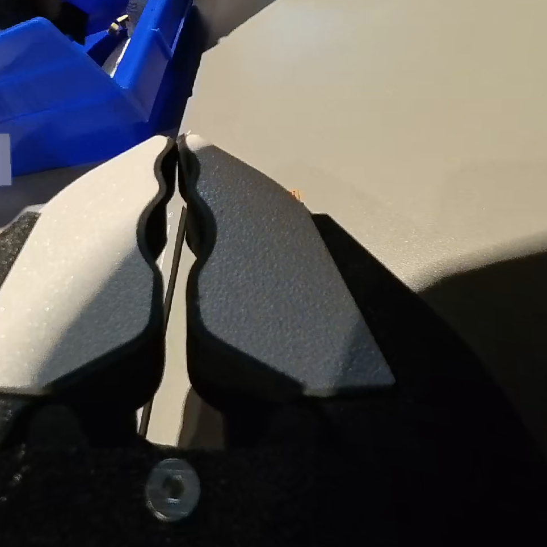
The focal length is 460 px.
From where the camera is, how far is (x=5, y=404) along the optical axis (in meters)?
0.060

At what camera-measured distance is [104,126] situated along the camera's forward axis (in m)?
0.237

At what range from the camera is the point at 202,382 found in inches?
3.15

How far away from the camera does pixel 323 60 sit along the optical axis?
0.261 meters

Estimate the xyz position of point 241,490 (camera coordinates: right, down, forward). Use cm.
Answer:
(-0.4, 2.2, 5.5)

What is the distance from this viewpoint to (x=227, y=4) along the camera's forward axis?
0.334 m

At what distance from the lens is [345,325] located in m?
0.079

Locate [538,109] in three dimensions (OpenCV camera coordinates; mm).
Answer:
(106, -70, 204)

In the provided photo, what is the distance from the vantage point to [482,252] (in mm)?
180

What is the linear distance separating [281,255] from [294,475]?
0.040 meters

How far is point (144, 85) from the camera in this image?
23.3 cm

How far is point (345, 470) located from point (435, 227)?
0.146 metres

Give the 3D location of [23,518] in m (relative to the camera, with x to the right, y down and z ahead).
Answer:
(-0.026, 0.025, 0.049)

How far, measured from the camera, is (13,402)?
0.198ft
